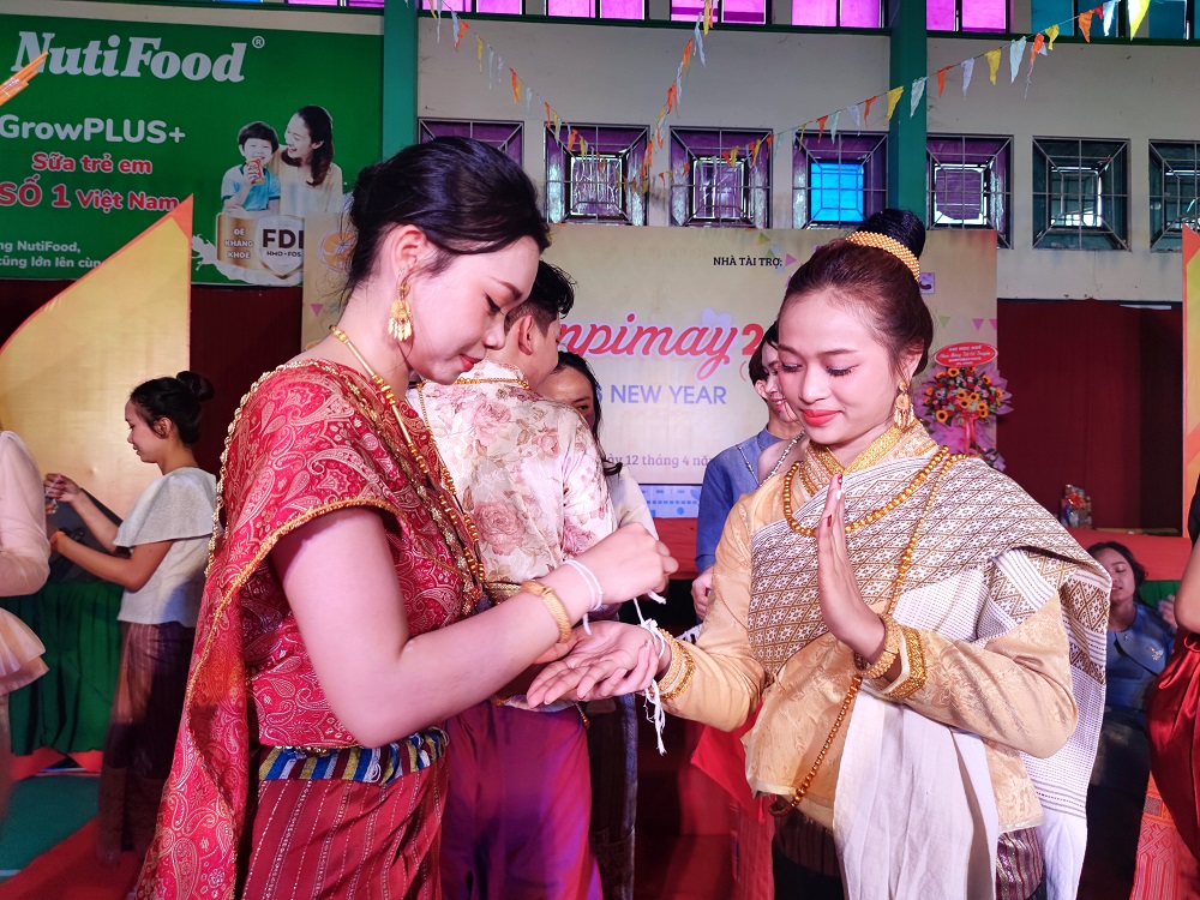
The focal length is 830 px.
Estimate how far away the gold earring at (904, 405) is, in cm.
95.5
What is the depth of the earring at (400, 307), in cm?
78.0
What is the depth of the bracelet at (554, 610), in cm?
75.5
